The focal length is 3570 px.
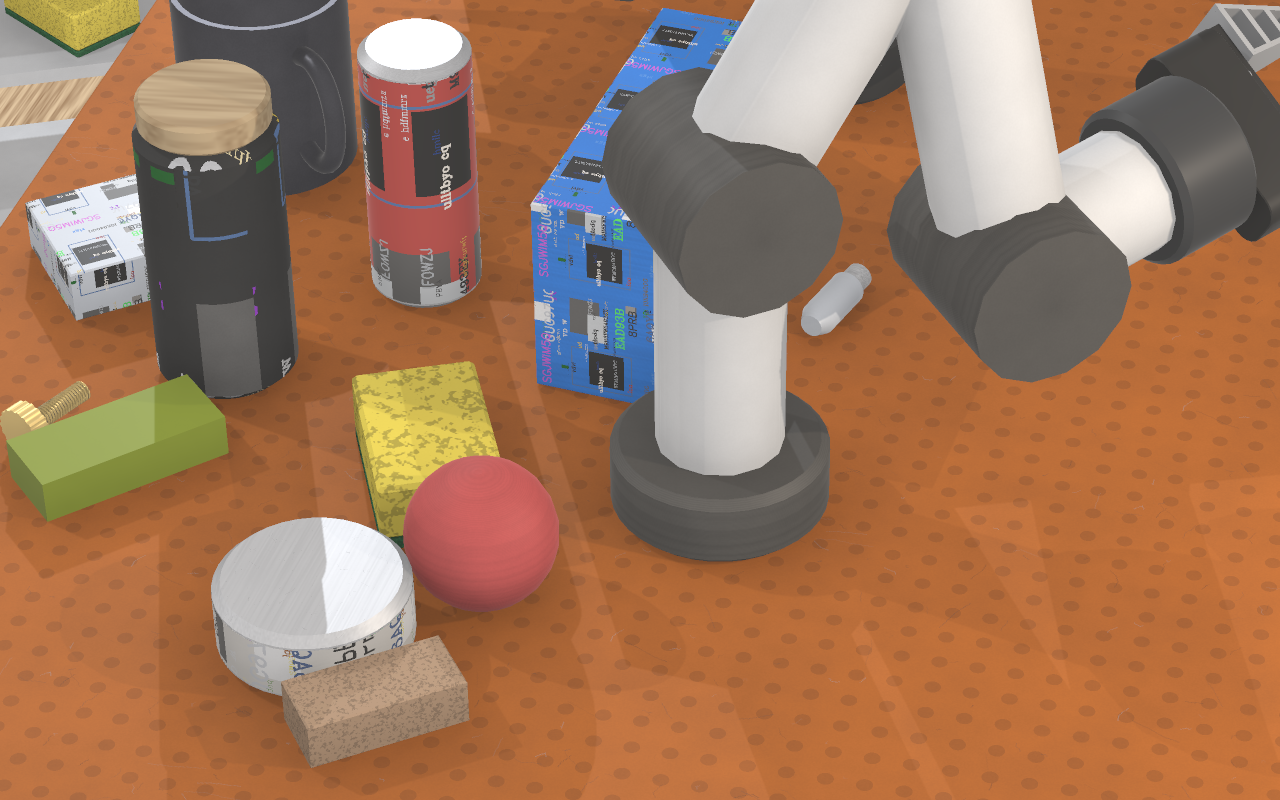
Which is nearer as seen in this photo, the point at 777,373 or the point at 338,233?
the point at 777,373

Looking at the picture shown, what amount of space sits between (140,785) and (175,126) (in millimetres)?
299

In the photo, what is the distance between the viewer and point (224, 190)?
5.186ft

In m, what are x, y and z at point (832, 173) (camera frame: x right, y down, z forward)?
(0.097, -0.114, 1.801)

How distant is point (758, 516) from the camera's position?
1.542 metres

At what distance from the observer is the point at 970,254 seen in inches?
58.37

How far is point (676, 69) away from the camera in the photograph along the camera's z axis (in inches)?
66.49

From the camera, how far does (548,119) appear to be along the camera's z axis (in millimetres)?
1844

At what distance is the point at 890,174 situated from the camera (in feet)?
5.904

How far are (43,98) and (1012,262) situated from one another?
1.932 metres

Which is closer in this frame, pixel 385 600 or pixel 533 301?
pixel 385 600

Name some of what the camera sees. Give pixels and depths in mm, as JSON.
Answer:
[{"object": "can", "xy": [310, 600], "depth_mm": 1487}, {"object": "ball", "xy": [481, 533], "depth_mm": 1490}]

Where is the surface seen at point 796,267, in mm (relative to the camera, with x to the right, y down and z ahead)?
(65, -55, 1481)

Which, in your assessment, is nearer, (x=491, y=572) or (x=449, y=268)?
(x=491, y=572)

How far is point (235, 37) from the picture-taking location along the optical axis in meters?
1.733

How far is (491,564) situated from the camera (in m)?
1.493

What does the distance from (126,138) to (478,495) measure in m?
0.428

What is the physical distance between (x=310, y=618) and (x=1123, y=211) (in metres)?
0.383
